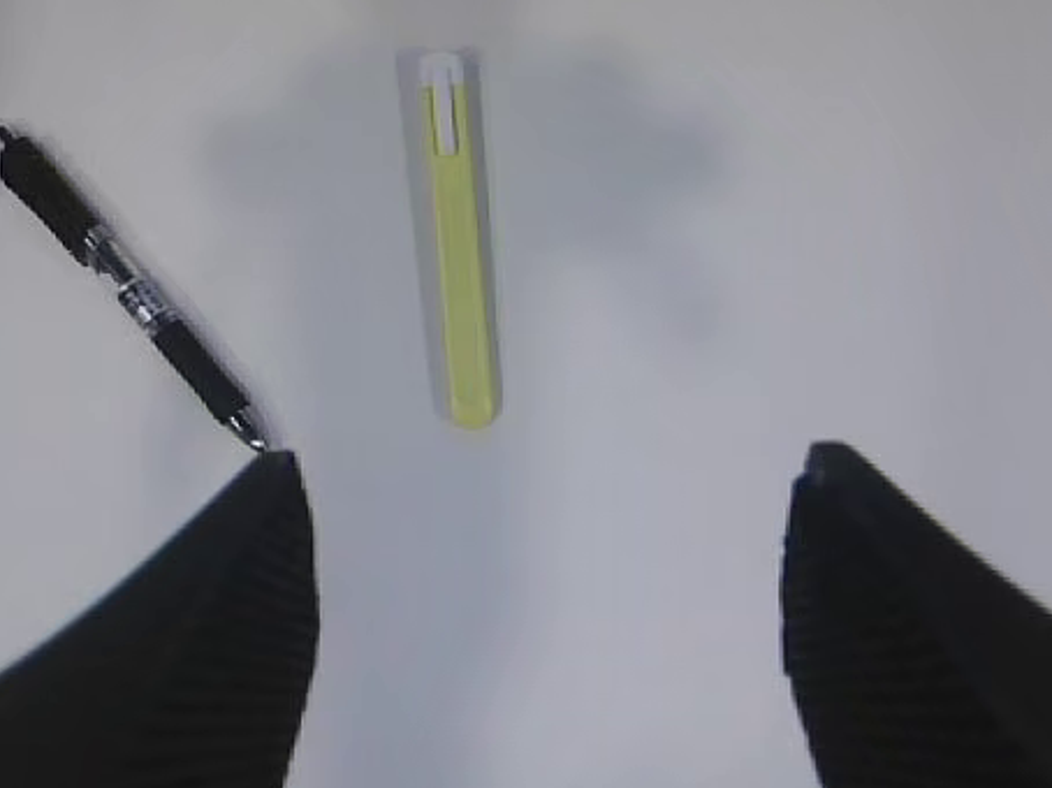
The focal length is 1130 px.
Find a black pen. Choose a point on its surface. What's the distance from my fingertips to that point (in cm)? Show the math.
Where the fingertips would meet: at (540, 479), depth ~ 12.1 cm
Black pen: at (28, 170), depth ~ 39.3 cm
Ahead = object depth - fingertip depth = 39.3 - 12.1 = 27.2 cm
Right of the fingertips ~ -17.8 cm
Down from the fingertips ~ -5.0 cm
Distance = sqrt(ahead**2 + right**2 + down**2) = sqrt(27.2**2 + (-17.8)**2 + (-5.0)**2) = 32.9 cm
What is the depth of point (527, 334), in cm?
38.6
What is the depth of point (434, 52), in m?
0.40
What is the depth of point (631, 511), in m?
0.38
